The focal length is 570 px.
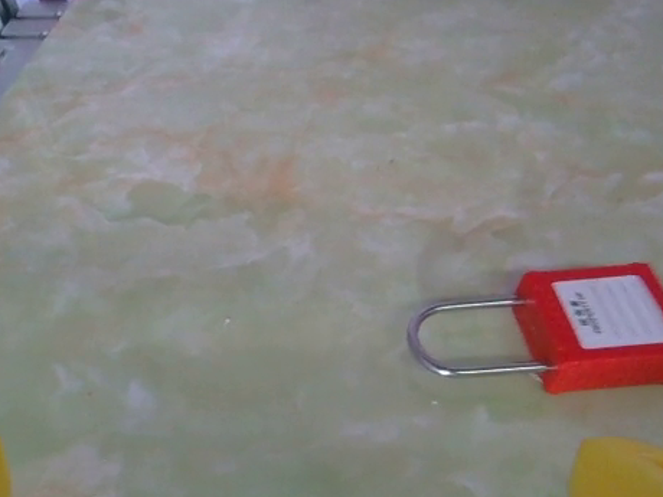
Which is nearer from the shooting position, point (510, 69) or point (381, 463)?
point (381, 463)

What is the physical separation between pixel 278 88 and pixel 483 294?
0.169 meters

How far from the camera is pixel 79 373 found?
19.7 cm

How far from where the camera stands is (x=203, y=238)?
0.241 m

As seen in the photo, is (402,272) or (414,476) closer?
(414,476)

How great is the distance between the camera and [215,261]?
9.19 inches

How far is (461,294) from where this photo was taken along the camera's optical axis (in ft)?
0.737

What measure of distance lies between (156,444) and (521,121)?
233mm

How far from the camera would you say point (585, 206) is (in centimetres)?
25.8

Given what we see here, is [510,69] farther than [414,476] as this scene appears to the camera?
Yes

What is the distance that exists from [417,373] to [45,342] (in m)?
0.138

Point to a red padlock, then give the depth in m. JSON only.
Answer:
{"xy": [604, 327], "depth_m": 0.190}

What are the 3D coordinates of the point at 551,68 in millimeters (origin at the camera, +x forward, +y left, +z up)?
(333, -124, 102)

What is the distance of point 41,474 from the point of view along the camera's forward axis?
0.565ft

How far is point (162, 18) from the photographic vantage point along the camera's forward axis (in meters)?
0.377

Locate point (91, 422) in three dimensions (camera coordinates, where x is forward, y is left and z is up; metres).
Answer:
(0.185, 0.081, -0.059)

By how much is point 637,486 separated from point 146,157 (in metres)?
0.252

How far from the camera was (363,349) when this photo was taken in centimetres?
20.7
